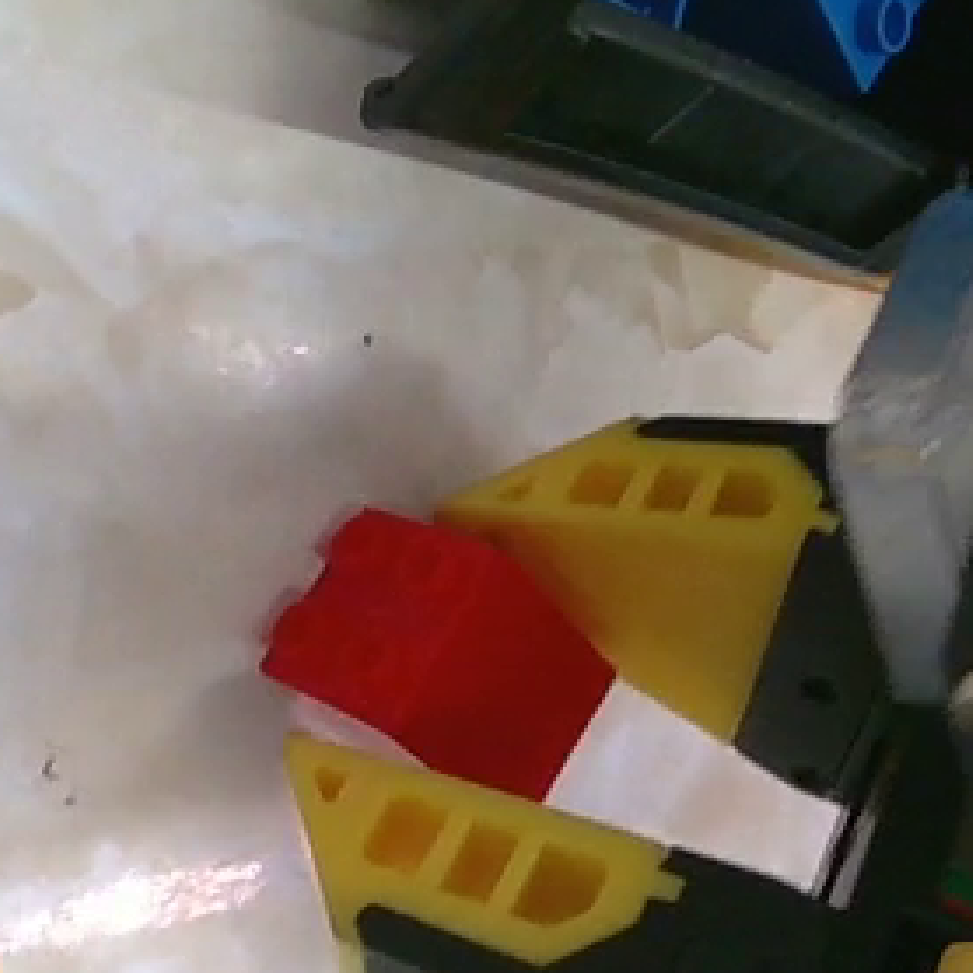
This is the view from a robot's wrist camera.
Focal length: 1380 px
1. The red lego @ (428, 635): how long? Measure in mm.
The longest visible dimension of the red lego @ (428, 635) is 49 mm.
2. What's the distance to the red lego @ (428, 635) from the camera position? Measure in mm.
In camera coordinates, the red lego @ (428, 635) has a depth of 197 mm.
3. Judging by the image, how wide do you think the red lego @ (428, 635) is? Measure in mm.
Edge to edge, the red lego @ (428, 635) spans 31 mm.
